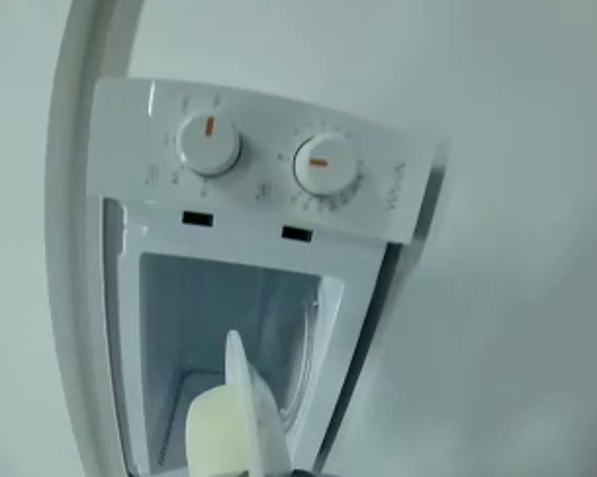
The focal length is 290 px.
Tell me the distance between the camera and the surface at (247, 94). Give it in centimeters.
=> Roughly 18.7 cm.
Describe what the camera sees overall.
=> A white microwave-like appliance appears at a tilt, with two round dials on its control panel and its inside in view. Pale white and yellowish shapes reach in from the bottom of the view. The surfaces around the appliance are plain and pale.
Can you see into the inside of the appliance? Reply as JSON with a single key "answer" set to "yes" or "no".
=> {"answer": "yes"}
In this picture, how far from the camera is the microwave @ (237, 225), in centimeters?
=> Roughly 22.9 cm.
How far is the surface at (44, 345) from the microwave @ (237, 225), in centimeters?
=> Roughly 102.5 cm.
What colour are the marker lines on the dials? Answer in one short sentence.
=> The marker lines are orange-red.
